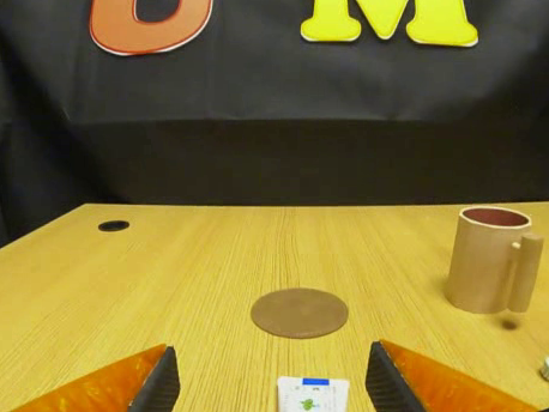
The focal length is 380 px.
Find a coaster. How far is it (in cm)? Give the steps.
Position in the image: (300, 313)
Edge pixels: (249, 313), (348, 313)
Size in pixels = 348 − 249 = 99 px
Real size ≈ 8.8 cm
Depth = focal length × real size / size in pixels = 380 × 8.8 / 99 = 33.8 cm
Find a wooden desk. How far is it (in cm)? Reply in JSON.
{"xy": [88, 294], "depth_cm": 34.7}
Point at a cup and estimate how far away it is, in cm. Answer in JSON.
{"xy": [492, 274], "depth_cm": 29.4}
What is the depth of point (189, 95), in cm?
63.3
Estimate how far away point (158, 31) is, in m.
0.613
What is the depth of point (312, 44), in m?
0.622
